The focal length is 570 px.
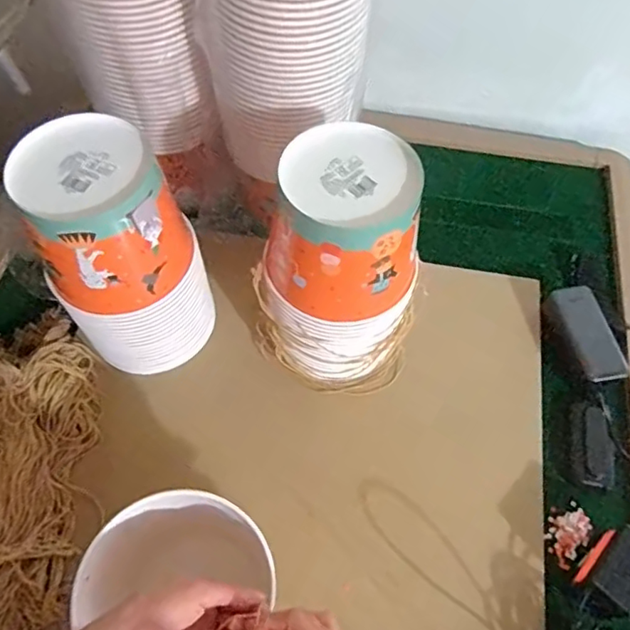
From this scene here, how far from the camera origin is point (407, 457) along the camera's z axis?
65.5cm

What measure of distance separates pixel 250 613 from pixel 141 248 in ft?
1.091

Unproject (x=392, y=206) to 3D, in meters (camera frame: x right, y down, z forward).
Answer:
(0.068, -0.096, 0.503)

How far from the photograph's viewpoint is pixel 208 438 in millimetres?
668

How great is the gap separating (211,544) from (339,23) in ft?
1.766

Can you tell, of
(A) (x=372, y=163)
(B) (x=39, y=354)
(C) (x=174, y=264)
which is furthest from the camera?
(B) (x=39, y=354)

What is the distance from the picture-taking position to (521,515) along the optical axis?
2.073 feet

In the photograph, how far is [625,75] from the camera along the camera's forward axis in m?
0.904

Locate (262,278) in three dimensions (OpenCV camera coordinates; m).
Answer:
(-0.056, -0.039, 0.607)

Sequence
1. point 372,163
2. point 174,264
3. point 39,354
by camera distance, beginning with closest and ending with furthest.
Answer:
point 372,163 → point 174,264 → point 39,354

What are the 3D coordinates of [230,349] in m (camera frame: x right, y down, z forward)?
(-0.106, 0.044, 0.710)

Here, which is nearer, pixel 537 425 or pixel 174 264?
pixel 174 264

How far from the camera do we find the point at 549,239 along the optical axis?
82.2 cm

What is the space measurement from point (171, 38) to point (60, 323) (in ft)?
1.189

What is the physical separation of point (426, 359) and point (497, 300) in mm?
134

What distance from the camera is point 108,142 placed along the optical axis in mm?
533

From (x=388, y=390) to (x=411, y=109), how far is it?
53.1 centimetres

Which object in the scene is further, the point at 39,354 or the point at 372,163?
the point at 39,354

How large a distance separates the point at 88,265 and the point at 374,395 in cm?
35.8

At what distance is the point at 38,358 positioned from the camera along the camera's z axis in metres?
0.669

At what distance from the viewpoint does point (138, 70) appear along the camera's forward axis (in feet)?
2.053

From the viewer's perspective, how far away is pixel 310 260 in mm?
522

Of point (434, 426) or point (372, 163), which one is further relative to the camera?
point (434, 426)
